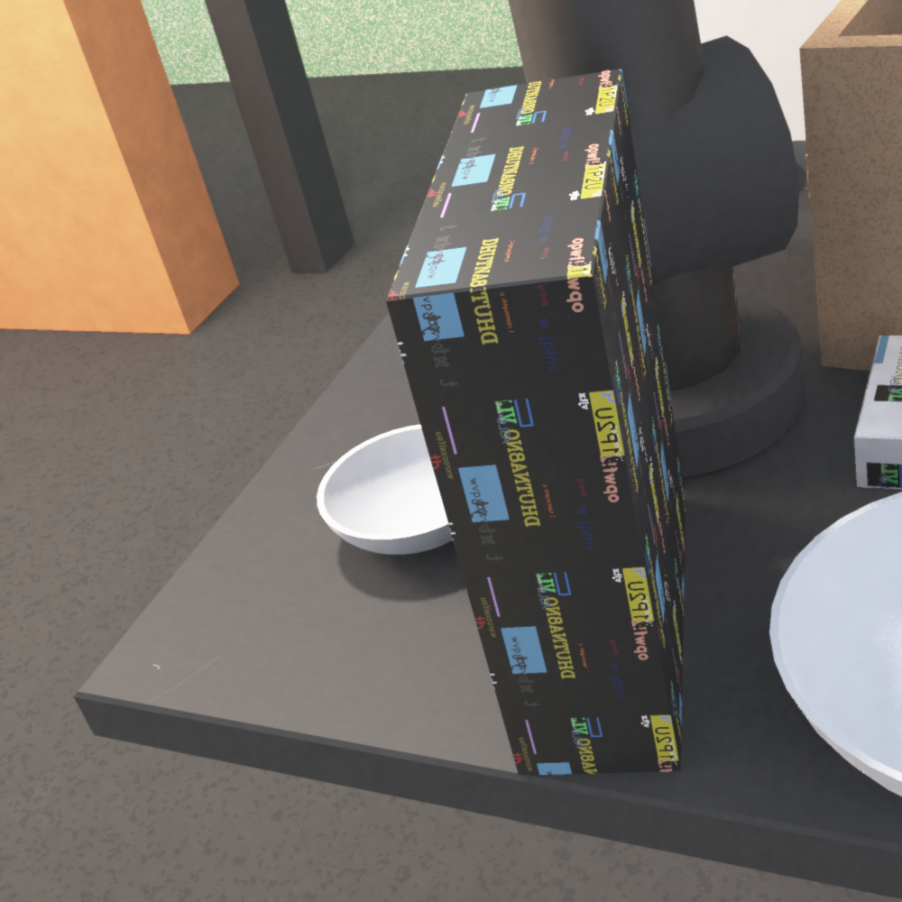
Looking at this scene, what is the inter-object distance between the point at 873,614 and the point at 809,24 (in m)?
0.862

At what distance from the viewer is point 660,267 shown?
23.08 inches

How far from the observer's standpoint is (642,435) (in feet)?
1.517

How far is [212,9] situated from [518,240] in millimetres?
2352

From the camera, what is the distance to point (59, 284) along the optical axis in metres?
2.813

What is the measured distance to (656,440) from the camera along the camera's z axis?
1.664ft

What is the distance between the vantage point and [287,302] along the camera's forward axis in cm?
277.5

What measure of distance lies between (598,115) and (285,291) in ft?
7.865

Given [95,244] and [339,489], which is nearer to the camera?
[339,489]

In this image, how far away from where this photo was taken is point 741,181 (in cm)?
57.1

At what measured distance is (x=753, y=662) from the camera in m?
0.526

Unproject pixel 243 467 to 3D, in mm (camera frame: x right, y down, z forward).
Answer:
(-361, 29, 2281)

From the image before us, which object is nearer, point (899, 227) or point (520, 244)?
point (520, 244)

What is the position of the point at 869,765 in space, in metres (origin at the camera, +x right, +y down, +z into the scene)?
(0.132, 0.099, 0.415)

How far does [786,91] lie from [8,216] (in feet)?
6.377

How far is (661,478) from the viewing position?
20.27 inches

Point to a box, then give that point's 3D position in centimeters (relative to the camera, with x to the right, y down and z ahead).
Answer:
(553, 421), at (3.1, -0.9, 40.4)

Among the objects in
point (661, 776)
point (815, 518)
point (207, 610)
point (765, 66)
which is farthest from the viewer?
point (765, 66)
